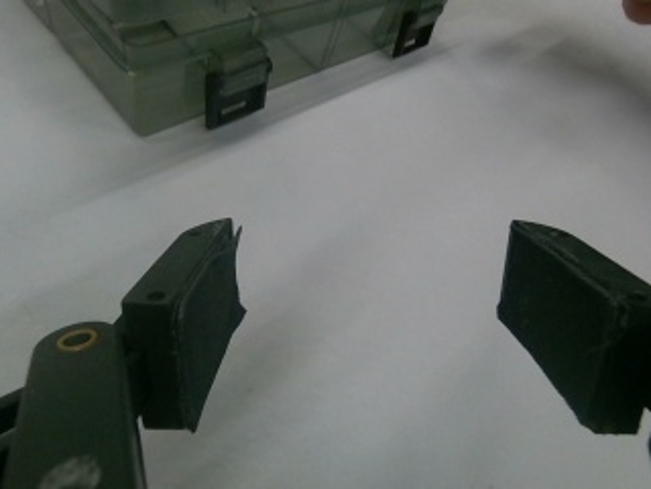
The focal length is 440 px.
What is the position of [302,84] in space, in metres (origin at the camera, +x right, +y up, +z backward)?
(-0.011, 0.076, -0.209)

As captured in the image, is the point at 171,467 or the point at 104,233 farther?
the point at 104,233

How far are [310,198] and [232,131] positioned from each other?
0.143 ft

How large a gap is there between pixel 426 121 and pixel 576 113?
0.374 ft

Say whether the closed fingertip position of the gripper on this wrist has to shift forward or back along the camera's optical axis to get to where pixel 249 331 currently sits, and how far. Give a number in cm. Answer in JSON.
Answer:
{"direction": "forward", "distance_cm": 2.9}

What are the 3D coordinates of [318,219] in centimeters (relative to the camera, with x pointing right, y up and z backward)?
(-0.3, 1.0, -17.1)

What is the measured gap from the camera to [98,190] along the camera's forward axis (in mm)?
151

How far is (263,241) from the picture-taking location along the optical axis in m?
0.16

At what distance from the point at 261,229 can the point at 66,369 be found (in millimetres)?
103

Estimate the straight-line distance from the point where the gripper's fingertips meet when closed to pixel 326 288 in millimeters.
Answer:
48

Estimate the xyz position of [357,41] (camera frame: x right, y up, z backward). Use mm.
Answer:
(16, 100, -217)

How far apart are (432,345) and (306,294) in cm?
4.8

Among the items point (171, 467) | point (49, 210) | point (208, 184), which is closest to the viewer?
point (171, 467)

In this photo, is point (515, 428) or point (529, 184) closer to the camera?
point (515, 428)

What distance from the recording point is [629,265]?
20.7 cm

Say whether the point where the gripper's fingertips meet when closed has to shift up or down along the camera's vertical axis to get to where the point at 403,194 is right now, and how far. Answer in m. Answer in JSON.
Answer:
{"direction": "up", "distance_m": 0.024}

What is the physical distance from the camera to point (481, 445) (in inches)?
5.60

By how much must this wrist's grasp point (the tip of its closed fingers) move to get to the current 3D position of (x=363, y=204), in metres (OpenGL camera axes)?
(0.006, 0.018, -0.070)

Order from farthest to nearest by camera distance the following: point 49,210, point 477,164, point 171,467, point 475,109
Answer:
point 475,109
point 477,164
point 49,210
point 171,467

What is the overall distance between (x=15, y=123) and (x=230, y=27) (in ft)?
0.28

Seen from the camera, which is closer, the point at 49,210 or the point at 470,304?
the point at 49,210

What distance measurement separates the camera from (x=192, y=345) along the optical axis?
0.247 feet

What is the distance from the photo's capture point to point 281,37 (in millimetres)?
173

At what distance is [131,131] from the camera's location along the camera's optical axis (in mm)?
168

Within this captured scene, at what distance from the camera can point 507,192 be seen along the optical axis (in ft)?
0.69

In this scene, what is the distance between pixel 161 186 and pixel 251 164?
36 millimetres

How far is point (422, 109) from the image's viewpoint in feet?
0.74
